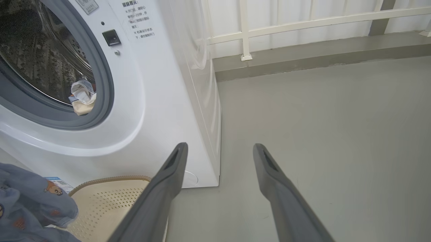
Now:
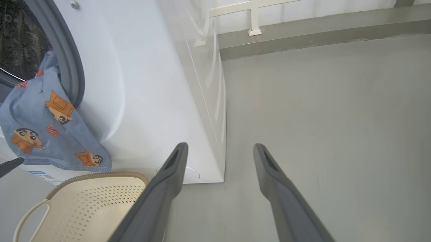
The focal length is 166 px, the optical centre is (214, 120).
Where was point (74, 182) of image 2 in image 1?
[89, 185]
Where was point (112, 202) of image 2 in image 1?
[119, 205]
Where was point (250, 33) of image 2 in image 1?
[242, 59]
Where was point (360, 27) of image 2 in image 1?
[337, 54]
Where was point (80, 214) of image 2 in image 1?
[91, 216]
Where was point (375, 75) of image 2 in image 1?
[349, 95]
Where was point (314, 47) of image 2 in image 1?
[299, 70]
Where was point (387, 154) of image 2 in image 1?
[355, 162]
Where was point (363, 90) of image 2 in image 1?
[338, 108]
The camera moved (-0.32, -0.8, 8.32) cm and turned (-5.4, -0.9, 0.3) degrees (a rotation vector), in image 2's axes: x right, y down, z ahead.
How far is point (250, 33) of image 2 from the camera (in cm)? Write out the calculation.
In image 1: (242, 59)
Lens distortion: small
With the camera's turn undone = (242, 59) rotated by (5.4, 0.9, -0.3) degrees = (246, 40)
Parallax in y = 40 − 33 = 7 px, too small to triangulate
Depth by eye ≈ 83.1 cm
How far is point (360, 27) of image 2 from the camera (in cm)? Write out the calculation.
In image 1: (337, 54)
Lens distortion: too large to triangulate
Depth by eye ≈ 69.4 cm
